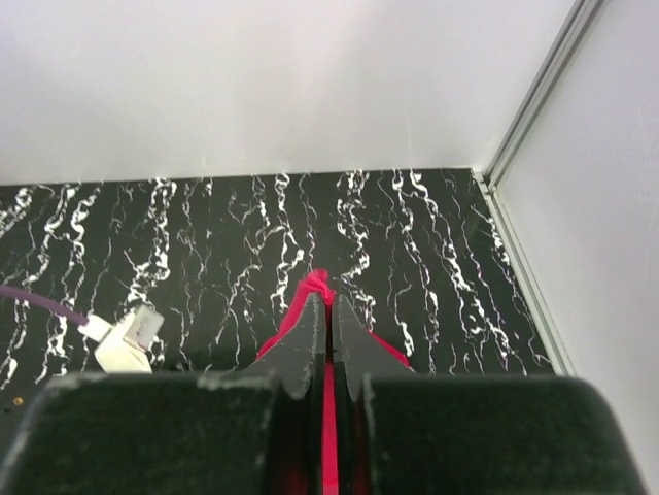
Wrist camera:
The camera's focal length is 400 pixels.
distance camera pixel [295, 258]
approx. 66.1 centimetres
distance camera pixel [479, 317]
approx. 62.2 centimetres
distance camera pixel [391, 212]
approx. 72.6 centimetres
distance camera pixel [540, 160]
approx. 67.3 centimetres
distance camera pixel [507, 125]
approx. 72.3 centimetres
distance camera pixel [424, 68]
approx. 60.9 centimetres
